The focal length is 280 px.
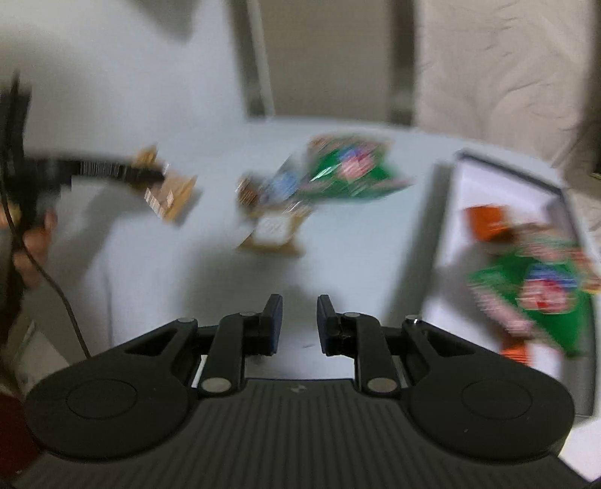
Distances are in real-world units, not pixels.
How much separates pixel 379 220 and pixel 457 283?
0.358ft

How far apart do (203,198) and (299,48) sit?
1.311 ft

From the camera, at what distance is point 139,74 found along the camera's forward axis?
478mm

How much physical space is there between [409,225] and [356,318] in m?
0.221

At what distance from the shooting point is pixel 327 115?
0.600 meters

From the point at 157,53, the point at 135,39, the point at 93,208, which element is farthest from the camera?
the point at 157,53

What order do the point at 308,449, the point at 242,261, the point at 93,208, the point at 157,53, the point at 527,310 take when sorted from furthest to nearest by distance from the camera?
the point at 157,53, the point at 93,208, the point at 242,261, the point at 527,310, the point at 308,449

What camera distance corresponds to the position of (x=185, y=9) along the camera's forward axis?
0.492 meters

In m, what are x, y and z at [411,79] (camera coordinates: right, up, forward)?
(0.225, 0.317, 0.469)

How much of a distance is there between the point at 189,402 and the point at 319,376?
0.157m

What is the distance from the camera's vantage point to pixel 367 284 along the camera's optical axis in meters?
0.240

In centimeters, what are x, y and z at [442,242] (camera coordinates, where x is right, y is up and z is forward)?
(14.8, -0.6, 26.5)

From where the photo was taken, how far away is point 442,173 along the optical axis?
0.351m

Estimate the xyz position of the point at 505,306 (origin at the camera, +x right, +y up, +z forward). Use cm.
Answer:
(14.0, -4.7, 14.9)

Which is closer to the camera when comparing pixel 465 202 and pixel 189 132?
pixel 465 202

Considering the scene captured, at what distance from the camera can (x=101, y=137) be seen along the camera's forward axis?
0.455m

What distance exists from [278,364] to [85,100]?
57.3 centimetres

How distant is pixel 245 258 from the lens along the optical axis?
27.1cm

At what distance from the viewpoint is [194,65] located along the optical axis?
61.1 cm

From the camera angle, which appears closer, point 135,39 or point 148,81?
point 135,39

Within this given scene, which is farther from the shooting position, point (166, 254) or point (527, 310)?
point (166, 254)

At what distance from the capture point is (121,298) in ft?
0.805

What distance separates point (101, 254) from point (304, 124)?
1.315 feet
